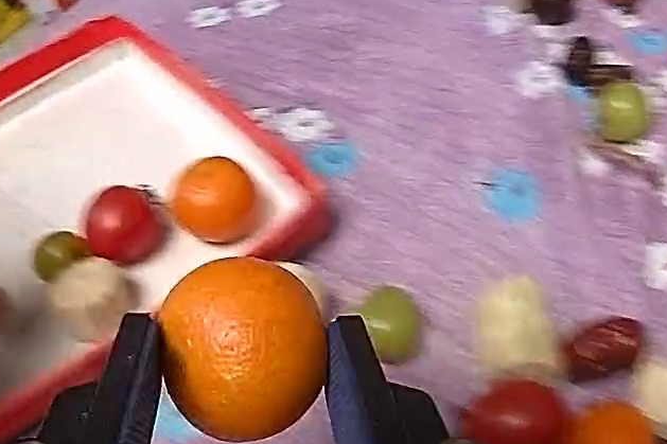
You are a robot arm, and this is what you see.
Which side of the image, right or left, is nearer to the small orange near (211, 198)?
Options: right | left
left
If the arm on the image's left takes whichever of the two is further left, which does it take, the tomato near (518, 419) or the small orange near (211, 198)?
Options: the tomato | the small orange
the small orange
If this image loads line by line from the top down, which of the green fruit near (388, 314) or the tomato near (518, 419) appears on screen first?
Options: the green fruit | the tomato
the green fruit
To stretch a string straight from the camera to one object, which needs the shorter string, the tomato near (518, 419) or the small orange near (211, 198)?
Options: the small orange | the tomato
the tomato
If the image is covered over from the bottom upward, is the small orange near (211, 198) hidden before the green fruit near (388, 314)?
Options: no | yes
no
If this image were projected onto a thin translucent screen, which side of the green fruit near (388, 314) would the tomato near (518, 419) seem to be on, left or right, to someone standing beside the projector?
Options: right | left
right
